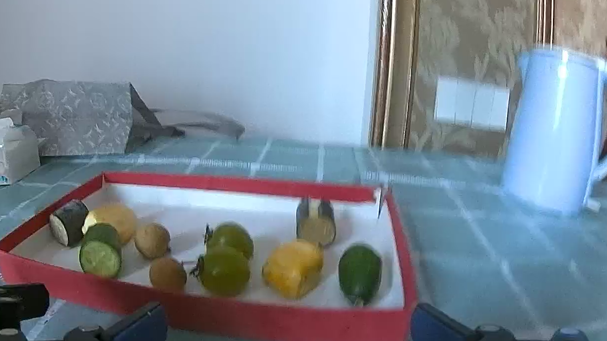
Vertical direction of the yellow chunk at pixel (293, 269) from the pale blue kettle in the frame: down
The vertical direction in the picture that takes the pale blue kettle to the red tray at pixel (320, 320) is down.
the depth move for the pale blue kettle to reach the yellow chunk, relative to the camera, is closer
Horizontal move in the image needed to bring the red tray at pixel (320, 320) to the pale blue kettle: right.
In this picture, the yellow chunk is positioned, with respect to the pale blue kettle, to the left.
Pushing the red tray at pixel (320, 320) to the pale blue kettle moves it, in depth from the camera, farther
